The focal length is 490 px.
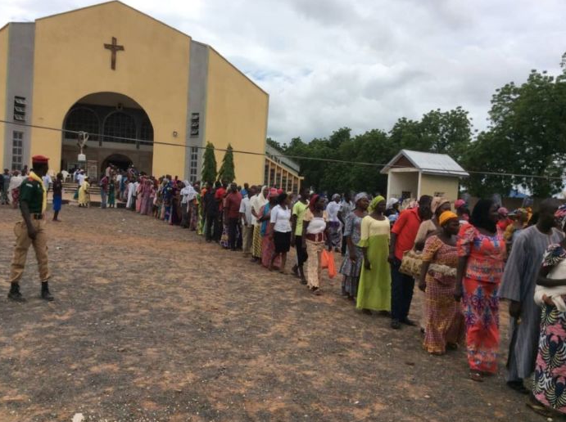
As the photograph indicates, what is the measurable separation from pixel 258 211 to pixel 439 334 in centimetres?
552

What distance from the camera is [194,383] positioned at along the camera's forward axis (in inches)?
151

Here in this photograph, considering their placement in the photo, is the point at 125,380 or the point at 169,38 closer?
the point at 125,380

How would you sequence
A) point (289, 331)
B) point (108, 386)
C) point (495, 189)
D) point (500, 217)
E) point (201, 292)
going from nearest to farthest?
point (108, 386)
point (289, 331)
point (201, 292)
point (500, 217)
point (495, 189)

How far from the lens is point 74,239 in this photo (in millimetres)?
11418

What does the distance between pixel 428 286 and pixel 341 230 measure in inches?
308

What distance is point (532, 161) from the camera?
28653 millimetres

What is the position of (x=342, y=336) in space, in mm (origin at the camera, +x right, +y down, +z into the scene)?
(657, 1382, 5372)

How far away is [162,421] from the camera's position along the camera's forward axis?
3.23 metres

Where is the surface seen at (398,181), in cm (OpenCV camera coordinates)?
(651, -164, 2755)

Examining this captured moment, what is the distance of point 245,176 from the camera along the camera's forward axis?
33.4 m

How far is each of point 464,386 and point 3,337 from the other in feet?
13.7

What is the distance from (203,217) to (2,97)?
2032 centimetres

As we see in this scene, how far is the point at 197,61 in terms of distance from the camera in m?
31.2

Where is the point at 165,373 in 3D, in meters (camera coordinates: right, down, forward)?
(-0.96, 1.33, 3.99)

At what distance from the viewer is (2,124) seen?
90.7 feet

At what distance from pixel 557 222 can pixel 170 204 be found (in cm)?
1448

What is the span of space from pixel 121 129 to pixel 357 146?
25.3m

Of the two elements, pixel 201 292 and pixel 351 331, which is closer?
pixel 351 331

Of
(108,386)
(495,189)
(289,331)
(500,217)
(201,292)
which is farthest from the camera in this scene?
(495,189)

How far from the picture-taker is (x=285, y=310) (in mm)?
6309

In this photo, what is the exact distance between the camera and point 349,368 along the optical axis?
4.42 meters

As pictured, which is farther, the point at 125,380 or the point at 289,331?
the point at 289,331
